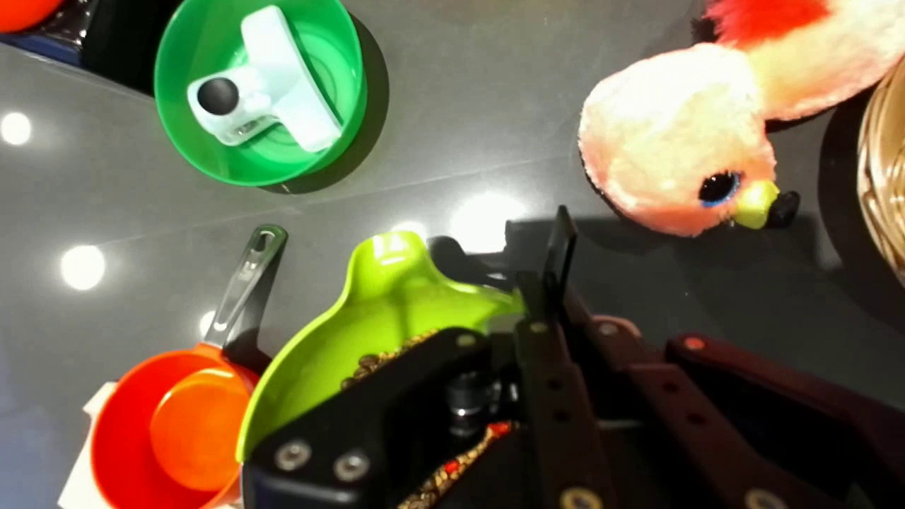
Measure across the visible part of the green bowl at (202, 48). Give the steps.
Real size ≈ 12.3 cm
Edge pixels: (155, 92), (366, 92)
Size in pixels = 366 − 155 = 211 px
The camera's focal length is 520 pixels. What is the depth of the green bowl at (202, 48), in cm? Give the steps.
Distance = focal length × real size ÷ size in pixels = 520 × 12.3 ÷ 211 = 30.3 cm
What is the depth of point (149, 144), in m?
0.347
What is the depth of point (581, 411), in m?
0.090
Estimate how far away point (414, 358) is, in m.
0.112
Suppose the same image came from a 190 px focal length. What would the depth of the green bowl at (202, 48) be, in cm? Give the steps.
Distance = focal length × real size ÷ size in pixels = 190 × 12.3 ÷ 211 = 11.1 cm
